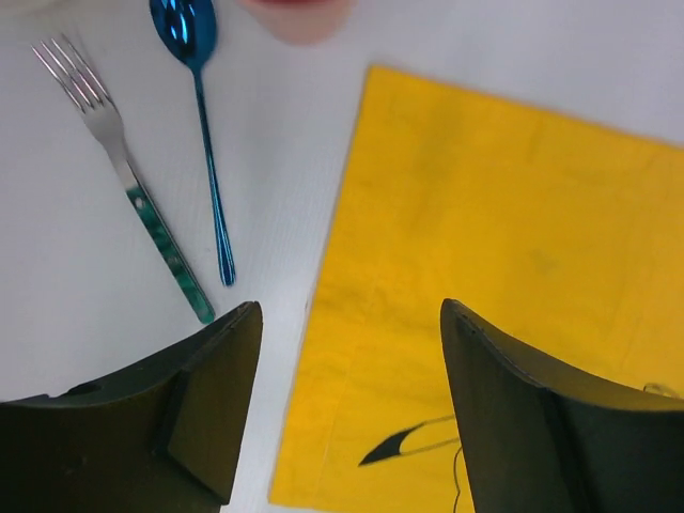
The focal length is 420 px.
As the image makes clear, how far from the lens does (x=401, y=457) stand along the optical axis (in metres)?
0.373

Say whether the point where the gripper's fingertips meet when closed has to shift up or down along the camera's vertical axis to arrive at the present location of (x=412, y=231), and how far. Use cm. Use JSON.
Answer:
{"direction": "up", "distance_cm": 3.9}

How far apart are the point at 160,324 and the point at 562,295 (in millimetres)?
327

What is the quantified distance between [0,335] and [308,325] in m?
0.242

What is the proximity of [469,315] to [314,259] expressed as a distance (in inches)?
8.12

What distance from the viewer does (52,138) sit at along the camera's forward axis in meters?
0.291

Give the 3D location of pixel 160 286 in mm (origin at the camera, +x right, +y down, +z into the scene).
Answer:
(-145, 23, 322)

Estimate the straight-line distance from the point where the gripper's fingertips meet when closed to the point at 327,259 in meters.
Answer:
0.176

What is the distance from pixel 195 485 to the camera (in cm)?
8.9

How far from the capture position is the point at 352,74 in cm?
29.3

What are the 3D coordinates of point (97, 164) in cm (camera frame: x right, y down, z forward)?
(-17.9, -6.7, 29.7)

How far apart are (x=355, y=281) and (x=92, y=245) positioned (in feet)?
0.659

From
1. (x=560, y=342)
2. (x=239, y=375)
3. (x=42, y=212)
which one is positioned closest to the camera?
(x=239, y=375)

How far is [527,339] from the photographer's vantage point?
0.351 meters

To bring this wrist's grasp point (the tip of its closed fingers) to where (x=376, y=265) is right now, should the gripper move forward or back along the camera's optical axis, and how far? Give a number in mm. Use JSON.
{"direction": "forward", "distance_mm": 178}

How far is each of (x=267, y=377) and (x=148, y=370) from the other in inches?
10.74

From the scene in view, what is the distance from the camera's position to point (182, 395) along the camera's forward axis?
8.2 centimetres

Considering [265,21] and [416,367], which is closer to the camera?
[265,21]

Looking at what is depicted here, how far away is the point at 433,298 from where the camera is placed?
33.6 cm

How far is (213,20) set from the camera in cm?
26.6

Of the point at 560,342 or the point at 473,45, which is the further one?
the point at 560,342

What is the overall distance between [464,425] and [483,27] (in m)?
0.277

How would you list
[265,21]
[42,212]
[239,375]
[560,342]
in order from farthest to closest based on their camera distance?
[560,342] > [42,212] > [265,21] > [239,375]

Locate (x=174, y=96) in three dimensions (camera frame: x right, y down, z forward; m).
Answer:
(-0.120, -0.112, 0.289)

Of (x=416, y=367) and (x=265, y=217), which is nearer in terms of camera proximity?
(x=265, y=217)

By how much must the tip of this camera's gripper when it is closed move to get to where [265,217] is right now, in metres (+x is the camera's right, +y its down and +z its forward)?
(-0.062, -0.049, 0.164)

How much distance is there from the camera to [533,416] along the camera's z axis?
0.243 ft
